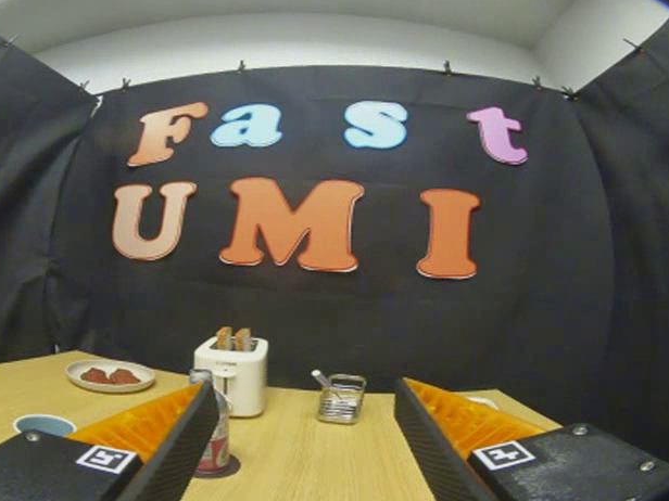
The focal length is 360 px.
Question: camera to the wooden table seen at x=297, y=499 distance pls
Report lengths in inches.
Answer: 13.0 in

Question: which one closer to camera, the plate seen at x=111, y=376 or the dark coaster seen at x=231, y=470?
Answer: the dark coaster

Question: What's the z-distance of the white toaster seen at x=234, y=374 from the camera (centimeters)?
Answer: 55.5 cm

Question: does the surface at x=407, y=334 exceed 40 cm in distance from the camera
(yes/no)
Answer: yes

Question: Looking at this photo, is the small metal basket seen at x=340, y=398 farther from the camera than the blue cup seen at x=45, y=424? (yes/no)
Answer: yes

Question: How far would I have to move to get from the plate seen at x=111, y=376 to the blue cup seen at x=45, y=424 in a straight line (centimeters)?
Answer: 42.7 cm

